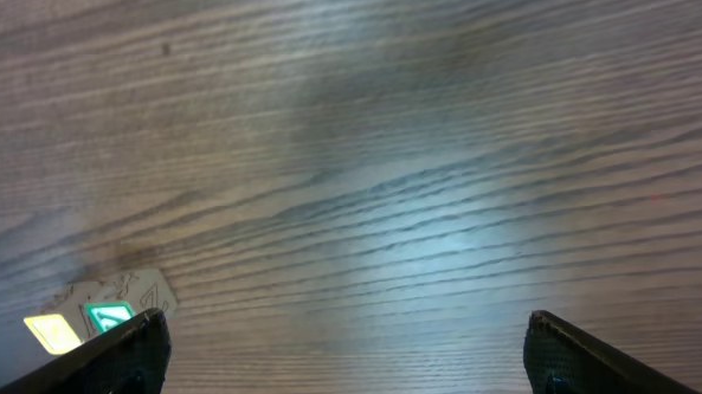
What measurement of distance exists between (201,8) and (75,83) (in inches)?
3.08

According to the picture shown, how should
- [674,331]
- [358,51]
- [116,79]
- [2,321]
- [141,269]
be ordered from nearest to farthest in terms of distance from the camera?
[358,51]
[116,79]
[674,331]
[141,269]
[2,321]

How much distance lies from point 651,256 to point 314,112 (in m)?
0.168

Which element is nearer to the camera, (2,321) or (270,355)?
(270,355)

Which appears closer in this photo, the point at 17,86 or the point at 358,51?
the point at 358,51

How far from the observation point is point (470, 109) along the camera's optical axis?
159 millimetres

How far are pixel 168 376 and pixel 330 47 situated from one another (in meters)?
0.259

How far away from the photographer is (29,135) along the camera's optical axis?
19.7cm

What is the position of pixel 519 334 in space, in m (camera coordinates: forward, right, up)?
(0.211, 0.092, -0.075)

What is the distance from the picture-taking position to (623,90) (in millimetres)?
148

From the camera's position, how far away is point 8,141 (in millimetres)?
201

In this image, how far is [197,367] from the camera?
267 millimetres

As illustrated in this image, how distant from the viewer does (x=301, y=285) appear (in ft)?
0.714

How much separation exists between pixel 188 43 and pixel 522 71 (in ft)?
0.456

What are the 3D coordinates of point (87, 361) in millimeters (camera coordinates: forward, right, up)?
(66, -46, -29)

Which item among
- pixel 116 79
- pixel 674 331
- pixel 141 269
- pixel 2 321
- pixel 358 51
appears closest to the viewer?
pixel 358 51

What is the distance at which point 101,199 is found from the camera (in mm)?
210

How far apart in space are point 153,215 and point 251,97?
0.094m

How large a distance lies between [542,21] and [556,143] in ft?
0.162

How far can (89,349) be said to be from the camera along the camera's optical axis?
7.0 cm

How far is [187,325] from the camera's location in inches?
9.76

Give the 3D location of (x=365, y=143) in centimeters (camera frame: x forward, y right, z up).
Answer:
(17.3, 0.6, 2.4)

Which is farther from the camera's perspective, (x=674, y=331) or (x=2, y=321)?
(x=2, y=321)
